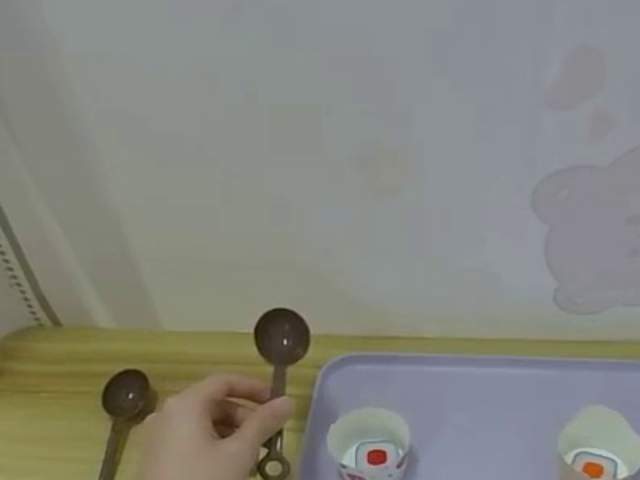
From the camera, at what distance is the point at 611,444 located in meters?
0.50

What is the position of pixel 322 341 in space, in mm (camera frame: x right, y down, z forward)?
(2, 100, 663)

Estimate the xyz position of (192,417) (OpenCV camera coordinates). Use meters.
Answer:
(-0.073, 0.112, 0.420)

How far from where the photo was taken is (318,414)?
0.58 meters

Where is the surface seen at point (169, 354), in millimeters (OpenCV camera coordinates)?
(-132, 112, 664)

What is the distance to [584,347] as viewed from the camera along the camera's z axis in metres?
0.63

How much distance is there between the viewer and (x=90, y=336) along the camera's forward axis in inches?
27.60

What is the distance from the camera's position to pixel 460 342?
0.65 meters

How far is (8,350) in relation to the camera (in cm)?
70.2

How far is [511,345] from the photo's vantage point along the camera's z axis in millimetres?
643

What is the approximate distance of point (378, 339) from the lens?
2.157 feet

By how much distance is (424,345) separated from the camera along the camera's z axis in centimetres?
64.8
